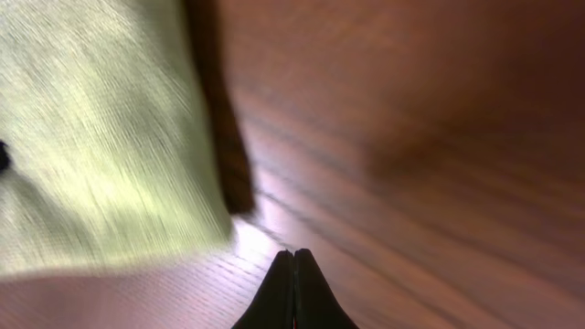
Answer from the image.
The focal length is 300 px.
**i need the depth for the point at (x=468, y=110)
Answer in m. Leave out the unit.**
0.112

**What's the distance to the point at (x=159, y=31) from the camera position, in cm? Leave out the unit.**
12.9

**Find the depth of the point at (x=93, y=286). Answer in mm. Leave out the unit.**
198

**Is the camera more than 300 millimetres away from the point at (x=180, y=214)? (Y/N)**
N

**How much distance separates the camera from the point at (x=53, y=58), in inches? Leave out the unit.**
5.7

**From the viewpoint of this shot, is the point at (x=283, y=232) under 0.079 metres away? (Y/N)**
N

